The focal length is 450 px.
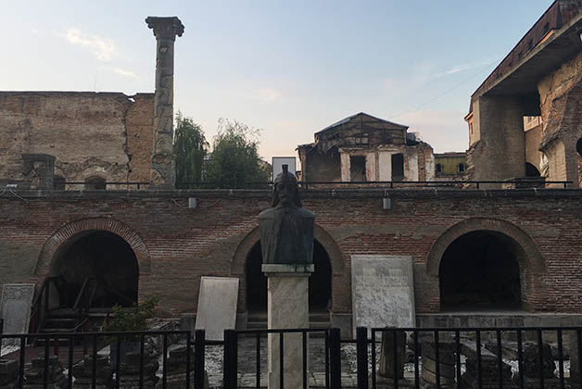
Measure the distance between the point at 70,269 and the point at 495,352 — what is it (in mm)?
10365

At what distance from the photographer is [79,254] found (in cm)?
1259

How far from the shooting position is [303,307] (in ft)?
15.3

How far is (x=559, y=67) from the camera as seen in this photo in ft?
49.8

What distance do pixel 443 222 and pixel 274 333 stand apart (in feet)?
24.3

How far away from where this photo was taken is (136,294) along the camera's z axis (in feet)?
45.2

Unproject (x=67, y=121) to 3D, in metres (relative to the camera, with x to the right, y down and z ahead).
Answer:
(-10.03, -3.26, 20.28)

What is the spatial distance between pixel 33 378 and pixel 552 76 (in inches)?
671

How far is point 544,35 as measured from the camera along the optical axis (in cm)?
1711

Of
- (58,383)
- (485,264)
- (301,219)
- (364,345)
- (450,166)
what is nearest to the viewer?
(364,345)

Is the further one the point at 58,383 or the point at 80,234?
the point at 80,234

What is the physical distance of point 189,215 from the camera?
36.1ft

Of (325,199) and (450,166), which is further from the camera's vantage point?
(450,166)

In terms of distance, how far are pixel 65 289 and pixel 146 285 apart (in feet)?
7.86

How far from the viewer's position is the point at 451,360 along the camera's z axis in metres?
6.72

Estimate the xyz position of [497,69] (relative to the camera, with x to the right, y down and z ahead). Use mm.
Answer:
(8937, -5402, 19609)

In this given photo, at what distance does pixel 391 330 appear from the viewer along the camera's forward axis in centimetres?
368

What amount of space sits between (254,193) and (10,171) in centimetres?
1487

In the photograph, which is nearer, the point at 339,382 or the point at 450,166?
the point at 339,382

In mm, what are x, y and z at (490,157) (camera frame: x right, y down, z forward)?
(7773, -1425, 17609)

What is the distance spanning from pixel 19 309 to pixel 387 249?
861 centimetres

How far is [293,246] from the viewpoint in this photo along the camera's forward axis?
4.67 meters

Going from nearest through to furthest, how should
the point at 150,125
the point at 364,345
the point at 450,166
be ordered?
the point at 364,345, the point at 150,125, the point at 450,166
